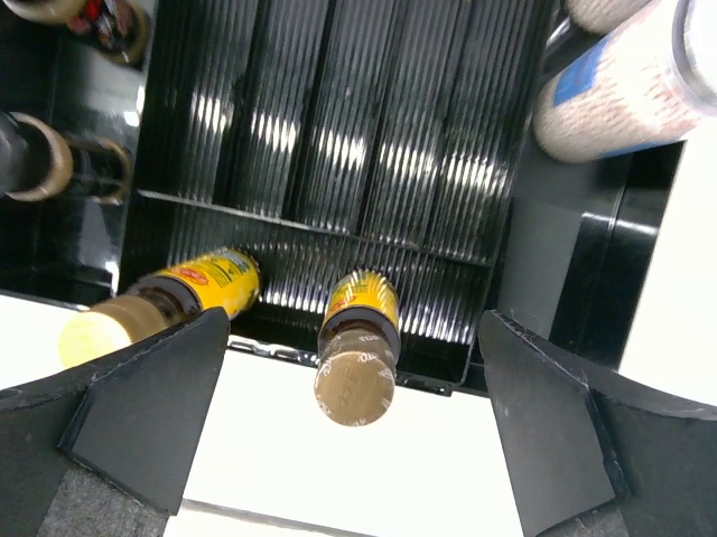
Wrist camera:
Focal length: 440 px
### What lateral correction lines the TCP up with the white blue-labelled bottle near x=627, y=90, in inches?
From here, 4.4 in to the right.

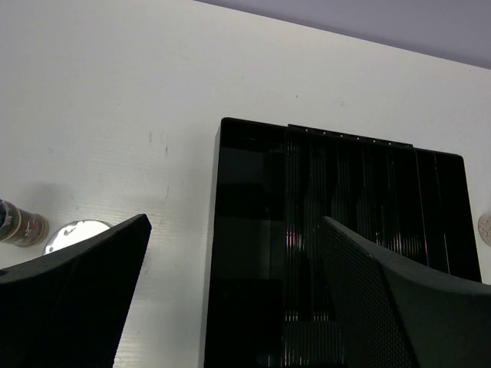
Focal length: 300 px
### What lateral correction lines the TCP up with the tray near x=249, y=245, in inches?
From here, 0.5 in to the right.

